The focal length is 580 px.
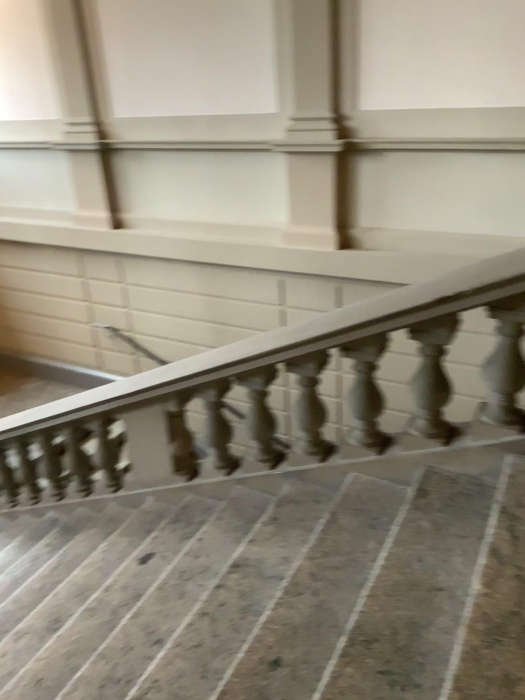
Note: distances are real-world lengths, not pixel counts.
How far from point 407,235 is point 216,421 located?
2.63 meters

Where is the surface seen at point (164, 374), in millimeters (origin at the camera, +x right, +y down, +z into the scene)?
(-548, 182, 3273)

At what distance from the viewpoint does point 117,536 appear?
136 inches

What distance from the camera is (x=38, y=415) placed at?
3.87 meters

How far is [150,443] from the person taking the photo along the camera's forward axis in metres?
3.58

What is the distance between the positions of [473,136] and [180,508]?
341 cm

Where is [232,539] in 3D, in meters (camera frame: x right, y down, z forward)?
(-0.14, 0.97, 2.87)

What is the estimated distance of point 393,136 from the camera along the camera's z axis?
4707 millimetres

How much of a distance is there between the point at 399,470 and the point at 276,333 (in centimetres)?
88

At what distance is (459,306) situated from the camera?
7.34 ft

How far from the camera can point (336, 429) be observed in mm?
2820

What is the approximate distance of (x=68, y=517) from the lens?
4070 millimetres

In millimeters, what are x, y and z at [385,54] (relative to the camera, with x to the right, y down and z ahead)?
(970, -2246, 4539)

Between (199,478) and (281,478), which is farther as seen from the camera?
(199,478)

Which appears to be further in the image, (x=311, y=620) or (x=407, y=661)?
(x=311, y=620)

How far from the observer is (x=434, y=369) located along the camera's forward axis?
2.43 m

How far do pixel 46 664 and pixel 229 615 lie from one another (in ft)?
2.90

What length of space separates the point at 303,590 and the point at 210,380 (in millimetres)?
1196

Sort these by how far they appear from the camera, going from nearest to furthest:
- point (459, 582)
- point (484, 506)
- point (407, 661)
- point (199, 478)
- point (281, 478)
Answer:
point (407, 661) → point (459, 582) → point (484, 506) → point (281, 478) → point (199, 478)

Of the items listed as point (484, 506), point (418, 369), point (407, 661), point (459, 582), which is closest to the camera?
point (407, 661)

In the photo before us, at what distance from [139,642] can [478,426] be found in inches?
66.2

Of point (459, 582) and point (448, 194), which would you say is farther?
point (448, 194)

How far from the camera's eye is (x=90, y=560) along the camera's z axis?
129 inches
